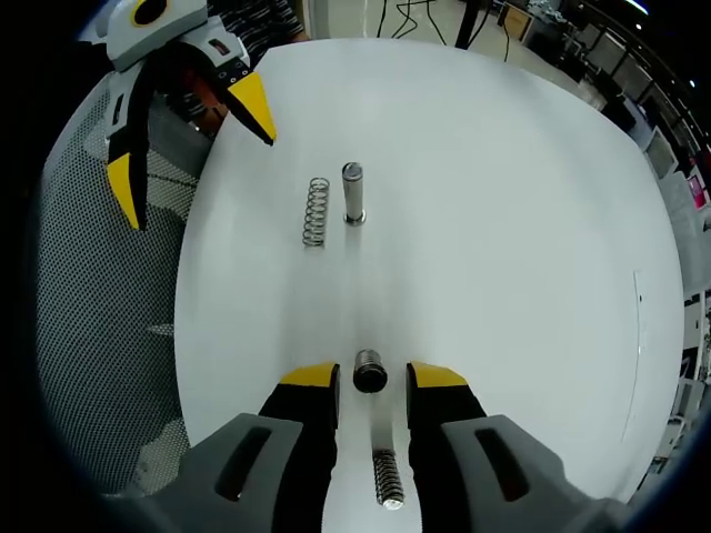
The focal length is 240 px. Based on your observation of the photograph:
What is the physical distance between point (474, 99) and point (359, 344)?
0.318 metres

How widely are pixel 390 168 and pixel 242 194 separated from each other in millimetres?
133

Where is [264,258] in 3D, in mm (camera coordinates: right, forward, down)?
(-75, 169, -4)

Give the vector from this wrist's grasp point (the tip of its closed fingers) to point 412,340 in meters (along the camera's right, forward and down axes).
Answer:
(0.029, 0.028, -0.009)

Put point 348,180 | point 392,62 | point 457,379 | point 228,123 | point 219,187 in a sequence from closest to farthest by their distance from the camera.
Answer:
point 457,379
point 348,180
point 219,187
point 228,123
point 392,62

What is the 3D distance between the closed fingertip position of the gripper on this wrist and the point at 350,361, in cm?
2.8

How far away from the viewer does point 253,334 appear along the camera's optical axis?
15.3 centimetres

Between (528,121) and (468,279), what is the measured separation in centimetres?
26.7

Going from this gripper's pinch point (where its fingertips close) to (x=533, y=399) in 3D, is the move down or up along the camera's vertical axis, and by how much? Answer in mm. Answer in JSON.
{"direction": "down", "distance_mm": 54}

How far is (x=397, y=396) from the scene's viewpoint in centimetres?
14.2

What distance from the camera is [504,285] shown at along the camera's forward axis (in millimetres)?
164

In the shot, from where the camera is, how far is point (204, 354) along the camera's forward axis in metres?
0.147

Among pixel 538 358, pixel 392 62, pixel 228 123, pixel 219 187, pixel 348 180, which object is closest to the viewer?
pixel 348 180

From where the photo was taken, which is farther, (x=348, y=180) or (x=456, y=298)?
(x=456, y=298)

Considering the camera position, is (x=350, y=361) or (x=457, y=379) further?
(x=350, y=361)

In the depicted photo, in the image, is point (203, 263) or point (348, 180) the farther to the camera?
point (203, 263)

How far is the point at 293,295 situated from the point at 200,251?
10.0cm

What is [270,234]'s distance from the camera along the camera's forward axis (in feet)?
0.570

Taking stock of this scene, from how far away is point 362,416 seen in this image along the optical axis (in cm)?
13.8

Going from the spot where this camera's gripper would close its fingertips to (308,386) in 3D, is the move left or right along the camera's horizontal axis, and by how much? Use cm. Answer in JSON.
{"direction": "left", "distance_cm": 2.7}

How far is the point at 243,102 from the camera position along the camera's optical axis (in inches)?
3.77

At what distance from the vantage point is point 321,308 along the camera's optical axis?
15.9cm

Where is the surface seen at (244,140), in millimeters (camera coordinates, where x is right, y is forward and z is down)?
(-127, 204, -132)

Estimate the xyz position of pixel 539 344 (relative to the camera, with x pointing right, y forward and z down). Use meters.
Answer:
(0.149, 0.150, 0.069)

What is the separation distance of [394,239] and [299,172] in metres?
0.101

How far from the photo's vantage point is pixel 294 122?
0.683 ft

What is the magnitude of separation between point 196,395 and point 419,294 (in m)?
0.203
